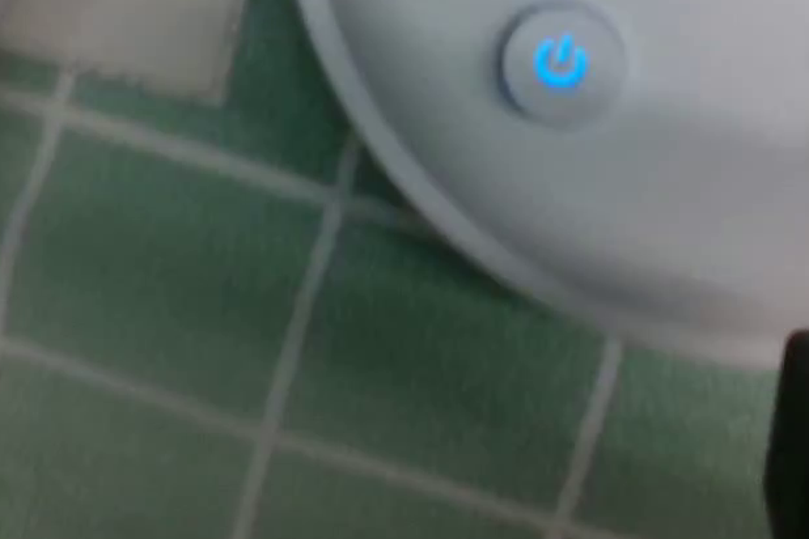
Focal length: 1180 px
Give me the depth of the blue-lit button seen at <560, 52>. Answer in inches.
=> 6.0 in or so.
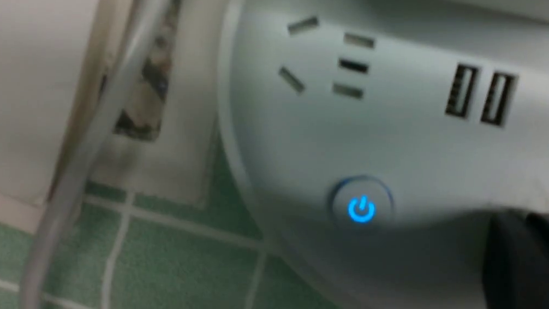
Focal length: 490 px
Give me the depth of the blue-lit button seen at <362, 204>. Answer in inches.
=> 4.9 in or so.
